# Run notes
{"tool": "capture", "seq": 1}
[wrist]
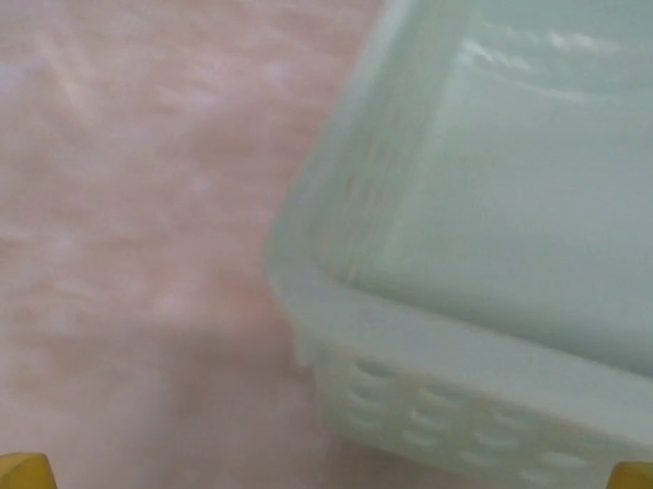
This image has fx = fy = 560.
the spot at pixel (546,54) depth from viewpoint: 28 cm
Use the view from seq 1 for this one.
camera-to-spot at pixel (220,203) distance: 23 cm
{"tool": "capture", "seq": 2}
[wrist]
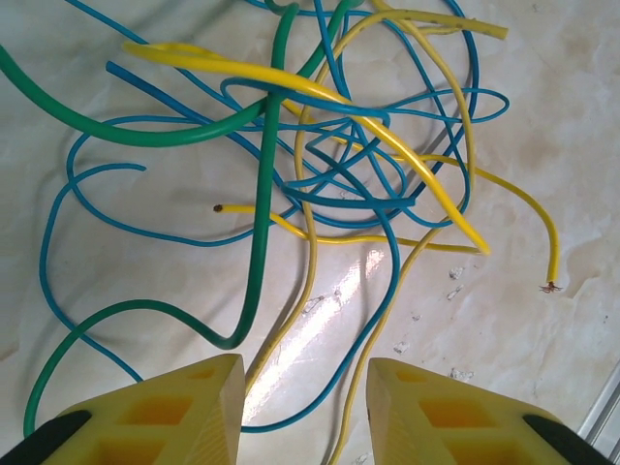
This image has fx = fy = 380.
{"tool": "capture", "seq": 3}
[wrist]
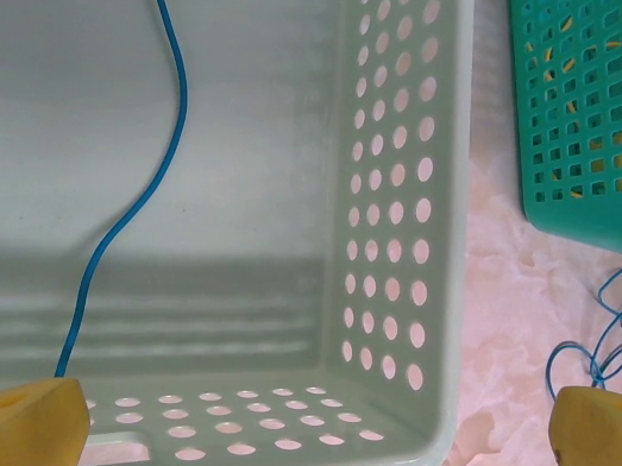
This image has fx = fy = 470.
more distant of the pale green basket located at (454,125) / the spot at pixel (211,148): the spot at pixel (211,148)
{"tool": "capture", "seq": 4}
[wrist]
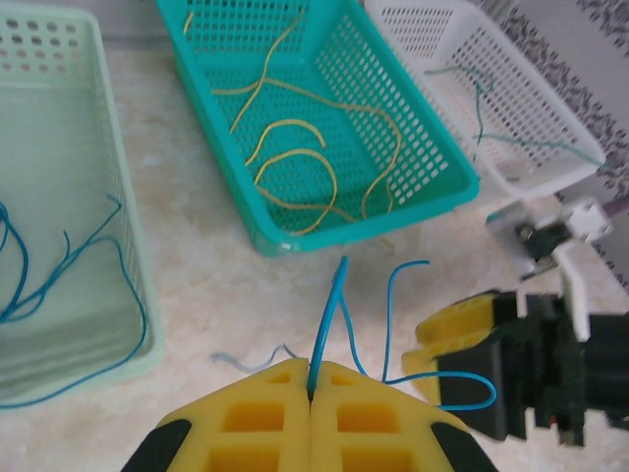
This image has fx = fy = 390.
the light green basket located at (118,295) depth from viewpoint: 33 cm
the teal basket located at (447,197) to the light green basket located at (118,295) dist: 31 cm
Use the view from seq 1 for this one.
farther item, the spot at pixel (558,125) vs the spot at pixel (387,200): the spot at pixel (558,125)
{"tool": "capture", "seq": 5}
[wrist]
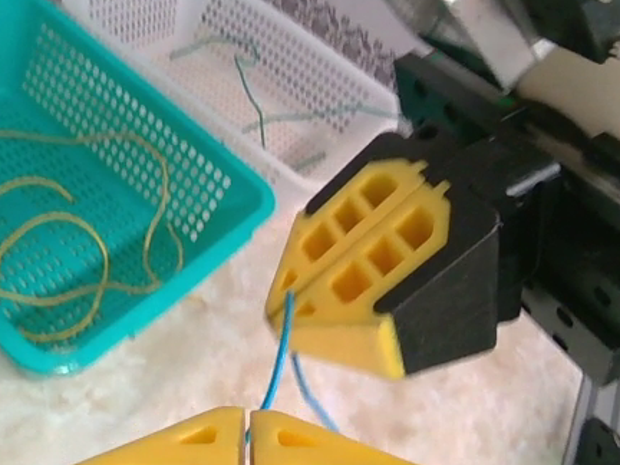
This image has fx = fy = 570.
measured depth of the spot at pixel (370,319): 15 cm
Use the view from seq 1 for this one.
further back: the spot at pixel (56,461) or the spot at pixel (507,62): the spot at pixel (507,62)
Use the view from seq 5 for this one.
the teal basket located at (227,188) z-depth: 50 cm
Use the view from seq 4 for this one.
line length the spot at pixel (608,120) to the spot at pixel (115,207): 74 cm
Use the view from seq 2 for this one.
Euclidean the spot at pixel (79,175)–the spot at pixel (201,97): 5 cm
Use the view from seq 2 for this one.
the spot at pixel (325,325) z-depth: 17 cm
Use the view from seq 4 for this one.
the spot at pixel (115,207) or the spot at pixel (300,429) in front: the spot at pixel (300,429)
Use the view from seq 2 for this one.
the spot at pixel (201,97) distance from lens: 14 cm
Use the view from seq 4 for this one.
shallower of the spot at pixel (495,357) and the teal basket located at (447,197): the spot at pixel (495,357)
